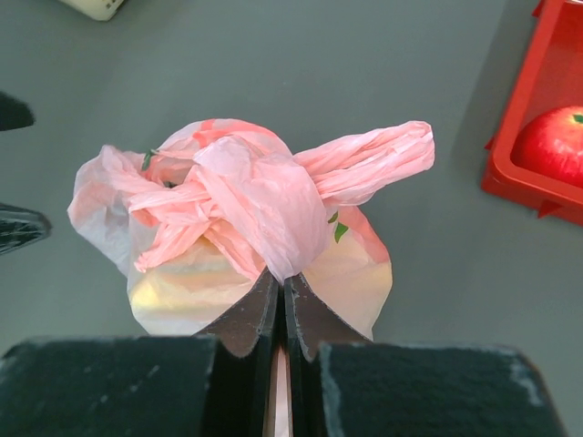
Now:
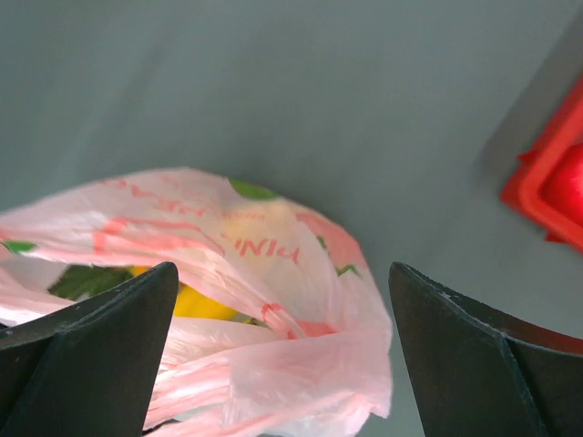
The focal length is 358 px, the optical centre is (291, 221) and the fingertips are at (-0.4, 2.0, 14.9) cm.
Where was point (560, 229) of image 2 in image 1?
[548, 190]
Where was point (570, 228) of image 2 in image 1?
[556, 186]
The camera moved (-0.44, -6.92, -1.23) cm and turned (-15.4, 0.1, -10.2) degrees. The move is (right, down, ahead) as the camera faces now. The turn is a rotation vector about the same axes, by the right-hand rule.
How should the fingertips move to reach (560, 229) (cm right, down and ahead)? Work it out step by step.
Match in image 1: (548, 190)
Lens distortion: small
With the camera's turn undone = (548, 190) rotated by (15.4, -0.1, 10.2) degrees = (568, 139)
Disparity in y = 139 - 229 = -90 px
Pixels from centre = 139 - 221 = -82 px
Depth = (focal length × move down - pixels from centre × move ahead) / disparity = (358 × (-6.92) - (-82) × (-1.23)) / (-90) = (-2477.36 - 100.86) / (-90) = -2578.22 / (-90) = 28.6 cm
Right of the camera ≈ 21.8 cm
Down from the camera ≈ 0.7 cm
Offset = (right, down, depth) - fingertips = (21.8, 0.7, 28.6) - (-0.4, 2.0, 14.9) = (22.2, -1.3, 13.7) cm
Between the fingers? no
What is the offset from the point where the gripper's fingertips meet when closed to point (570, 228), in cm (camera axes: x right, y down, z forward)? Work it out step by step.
Match in image 1: (556, 186)
Lens distortion: small
With the camera's turn undone = (556, 186) rotated by (15.4, -0.1, 10.2) degrees = (578, 136)
Disparity in y = 136 - 228 = -92 px
Pixels from centre = 136 - 221 = -85 px
Depth = (focal length × move down - pixels from centre × move ahead) / disparity = (358 × (-6.92) - (-85) × (-1.23)) / (-92) = (-2477.36 - 104.55) / (-92) = -2581.91 / (-92) = 28.1 cm
Right of the camera ≈ 22.3 cm
Down from the camera ≈ 0.5 cm
Offset = (right, down, depth) - fingertips = (22.3, 0.5, 28.1) - (-0.4, 2.0, 14.9) = (22.7, -1.5, 13.2) cm
Between the fingers? no
